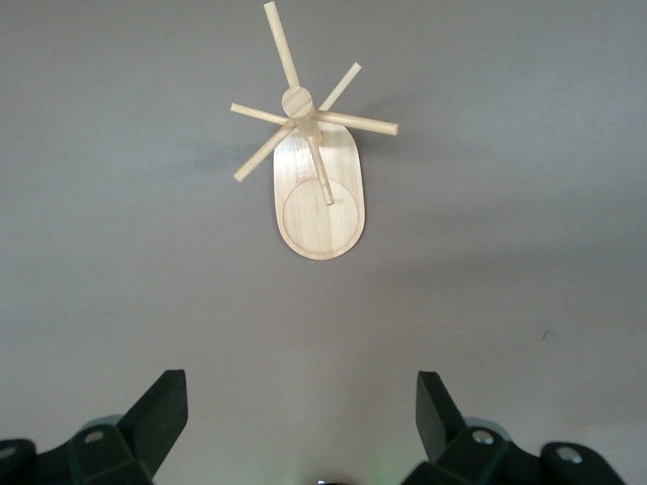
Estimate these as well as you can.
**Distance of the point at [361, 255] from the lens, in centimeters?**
63.3 centimeters

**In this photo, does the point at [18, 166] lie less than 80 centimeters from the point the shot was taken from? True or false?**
true

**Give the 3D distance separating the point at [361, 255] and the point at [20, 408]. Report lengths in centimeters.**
66.0 centimeters

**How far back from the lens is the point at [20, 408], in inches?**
27.1 inches

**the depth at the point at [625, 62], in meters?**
0.577 meters

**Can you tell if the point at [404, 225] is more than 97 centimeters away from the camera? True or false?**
false

